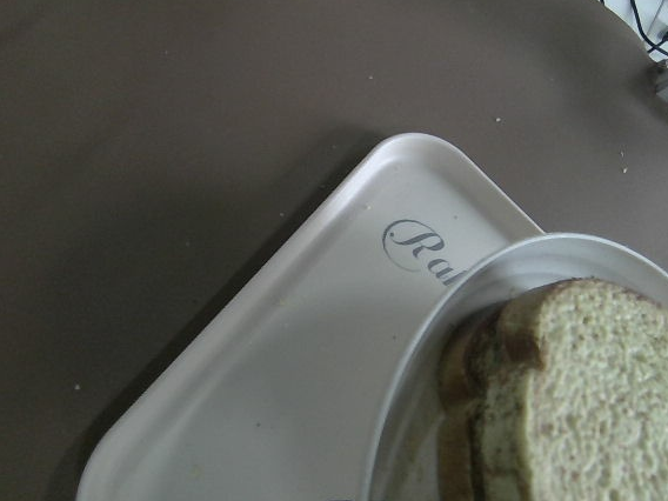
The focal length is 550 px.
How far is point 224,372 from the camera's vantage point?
0.205 meters

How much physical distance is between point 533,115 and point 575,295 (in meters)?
0.174

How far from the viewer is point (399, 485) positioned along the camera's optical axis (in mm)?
172

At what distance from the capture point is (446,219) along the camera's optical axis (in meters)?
0.262

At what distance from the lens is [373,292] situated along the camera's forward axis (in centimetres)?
23.8

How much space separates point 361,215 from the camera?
9.68 inches

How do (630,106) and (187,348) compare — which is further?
(630,106)

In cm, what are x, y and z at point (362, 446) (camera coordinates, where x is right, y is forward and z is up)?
(1.1, 21.7, -7.7)

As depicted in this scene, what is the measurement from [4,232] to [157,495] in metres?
0.107

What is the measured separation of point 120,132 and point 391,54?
142 millimetres

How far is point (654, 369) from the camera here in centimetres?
16.2

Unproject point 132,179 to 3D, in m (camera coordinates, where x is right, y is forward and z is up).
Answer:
(-0.080, 0.214, 0.028)

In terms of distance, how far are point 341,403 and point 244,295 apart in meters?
0.058

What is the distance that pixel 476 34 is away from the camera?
30.8 cm

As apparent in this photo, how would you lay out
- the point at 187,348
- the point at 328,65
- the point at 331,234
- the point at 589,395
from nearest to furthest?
the point at 589,395 → the point at 187,348 → the point at 331,234 → the point at 328,65

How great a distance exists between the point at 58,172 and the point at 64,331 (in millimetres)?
61

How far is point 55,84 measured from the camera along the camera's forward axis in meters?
0.214

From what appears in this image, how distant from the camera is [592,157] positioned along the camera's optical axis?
315 mm

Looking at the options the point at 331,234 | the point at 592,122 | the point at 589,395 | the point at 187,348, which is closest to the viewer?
the point at 589,395

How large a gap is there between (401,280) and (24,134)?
6.44 inches

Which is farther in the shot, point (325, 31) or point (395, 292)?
point (325, 31)

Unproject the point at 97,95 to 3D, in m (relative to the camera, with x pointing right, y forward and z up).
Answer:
(-0.096, 0.219, 0.063)

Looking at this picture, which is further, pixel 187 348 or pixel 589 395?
pixel 187 348
